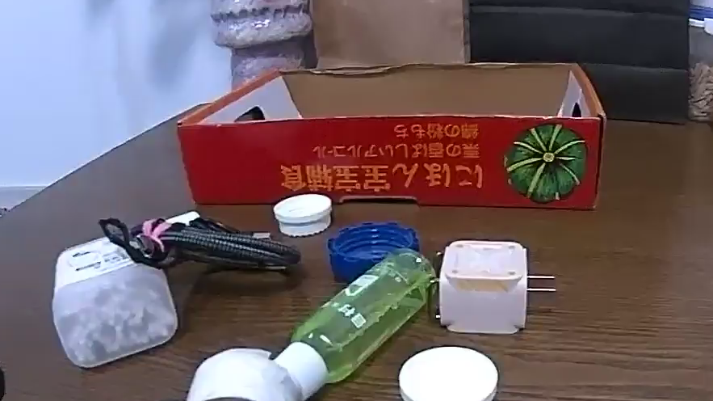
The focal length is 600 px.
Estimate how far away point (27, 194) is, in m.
1.10
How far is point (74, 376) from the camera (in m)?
0.28
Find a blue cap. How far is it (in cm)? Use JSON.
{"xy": [358, 248], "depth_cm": 35.1}
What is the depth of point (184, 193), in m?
0.51
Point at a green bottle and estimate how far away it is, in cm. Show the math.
Pixel: (340, 336)
Opposite edges: (333, 296), (378, 348)
Size in pixels = sqrt((378 - 333)**2 + (348 - 296)**2) = 69 px
Actual size ~ 3.1 cm
Distance = focal length * actual size / size in pixels = 600 * 3.1 / 69 = 27.0 cm
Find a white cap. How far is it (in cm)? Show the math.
Pixel: (448, 383)
Opposite edges: (400, 389), (496, 389)
Size in pixels = 496 - 400 = 96 px
Actual size ~ 3.9 cm
Distance = focal length * actual size / size in pixels = 600 * 3.9 / 96 = 24.4 cm
